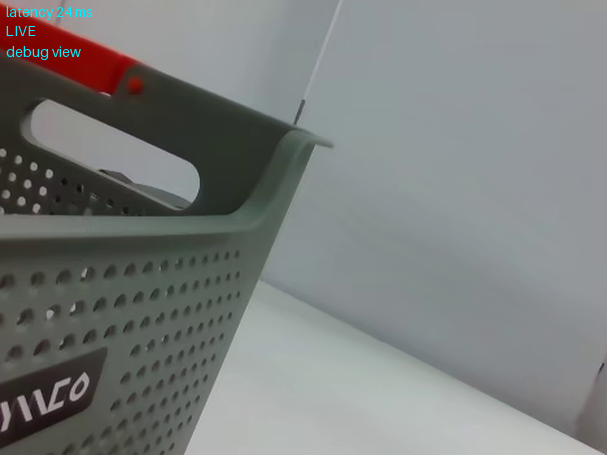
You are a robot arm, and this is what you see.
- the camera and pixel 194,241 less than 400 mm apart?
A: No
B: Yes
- B: Yes
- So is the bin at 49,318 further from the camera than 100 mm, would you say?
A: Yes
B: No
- A: Yes
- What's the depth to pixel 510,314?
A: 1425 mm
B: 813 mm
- B: 813 mm
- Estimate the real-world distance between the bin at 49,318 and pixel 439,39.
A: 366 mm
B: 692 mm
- B: 692 mm
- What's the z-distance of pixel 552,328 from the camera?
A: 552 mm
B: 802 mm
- B: 802 mm
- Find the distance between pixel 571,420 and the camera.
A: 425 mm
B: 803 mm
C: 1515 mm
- B: 803 mm
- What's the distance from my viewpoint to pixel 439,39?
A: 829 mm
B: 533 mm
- A: 829 mm
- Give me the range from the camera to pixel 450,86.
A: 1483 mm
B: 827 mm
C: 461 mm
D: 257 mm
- B: 827 mm
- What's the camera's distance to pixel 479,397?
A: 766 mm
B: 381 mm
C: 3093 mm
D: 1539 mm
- A: 766 mm
